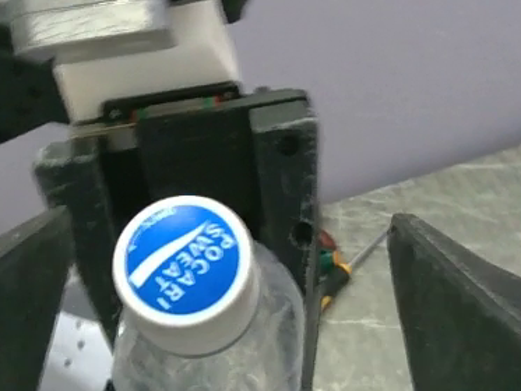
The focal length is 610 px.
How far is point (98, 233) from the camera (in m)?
0.204
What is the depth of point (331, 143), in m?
0.749
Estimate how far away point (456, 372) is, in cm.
10.0
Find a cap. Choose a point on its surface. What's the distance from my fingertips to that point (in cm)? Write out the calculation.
Where the fingertips would meet: at (227, 224), depth ≈ 14.9 cm
Cap: at (185, 270), depth ≈ 12.5 cm
Ahead = object depth - fingertip depth = 12.5 - 14.9 = -2.4 cm
Right of the fingertips ≈ -0.8 cm
Down from the fingertips ≈ 0.7 cm
Straight-line distance = √(ahead² + right² + down²) = √((-2.4)² + (-0.8)² + 0.7²) = 2.6 cm
